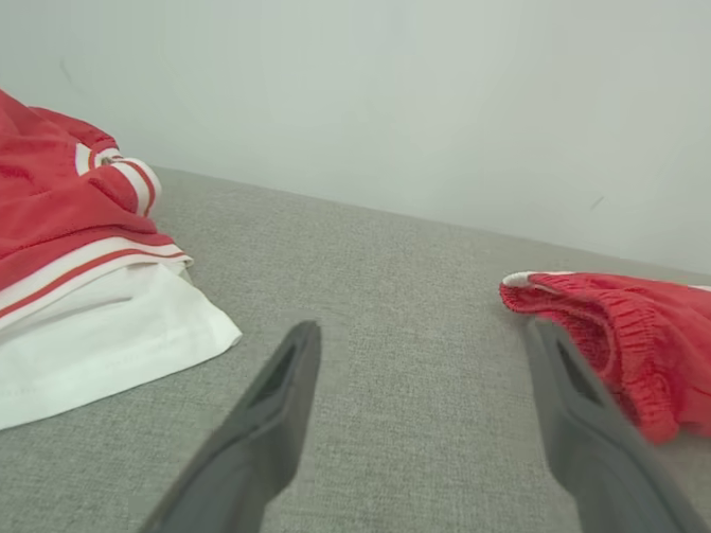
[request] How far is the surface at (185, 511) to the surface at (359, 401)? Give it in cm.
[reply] 16.7 centimeters.
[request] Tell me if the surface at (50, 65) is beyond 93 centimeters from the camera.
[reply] No.
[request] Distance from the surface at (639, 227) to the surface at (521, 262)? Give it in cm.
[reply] 30.1 centimeters.
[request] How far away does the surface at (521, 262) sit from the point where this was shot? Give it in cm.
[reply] 38.5 centimeters.
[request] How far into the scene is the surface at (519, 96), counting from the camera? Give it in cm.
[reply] 54.1 centimeters.
